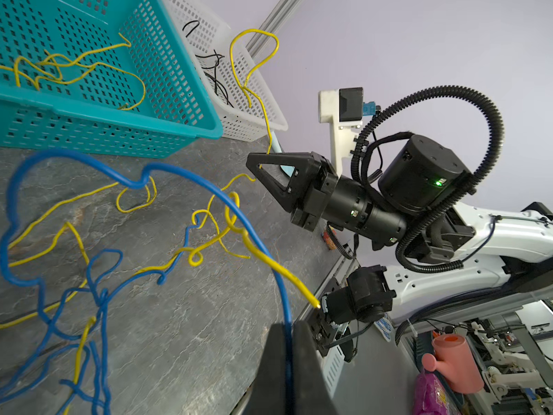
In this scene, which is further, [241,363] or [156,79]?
[156,79]

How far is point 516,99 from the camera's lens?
54.3 cm

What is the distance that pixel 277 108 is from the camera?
60.2 centimetres

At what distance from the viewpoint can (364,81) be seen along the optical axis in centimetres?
69.2

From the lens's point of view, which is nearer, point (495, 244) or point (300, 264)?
point (495, 244)

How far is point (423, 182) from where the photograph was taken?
22.3 centimetres

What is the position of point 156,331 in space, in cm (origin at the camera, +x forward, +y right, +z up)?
(26.4, -13.3, -12.8)

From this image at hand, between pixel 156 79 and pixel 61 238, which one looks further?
pixel 156 79

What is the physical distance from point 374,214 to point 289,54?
2.365 feet

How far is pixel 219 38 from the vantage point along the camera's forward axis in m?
0.647

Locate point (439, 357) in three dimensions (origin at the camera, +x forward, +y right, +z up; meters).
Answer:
(0.700, 0.497, -0.425)

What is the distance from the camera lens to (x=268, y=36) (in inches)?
31.34

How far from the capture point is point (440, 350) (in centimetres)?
70.6

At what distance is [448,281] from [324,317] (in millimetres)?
239

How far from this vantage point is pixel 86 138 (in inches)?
10.38

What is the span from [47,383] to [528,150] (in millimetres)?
912

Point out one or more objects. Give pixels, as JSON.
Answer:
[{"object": "thin blue wire", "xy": [280, 287]}]

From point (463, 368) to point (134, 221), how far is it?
908 mm
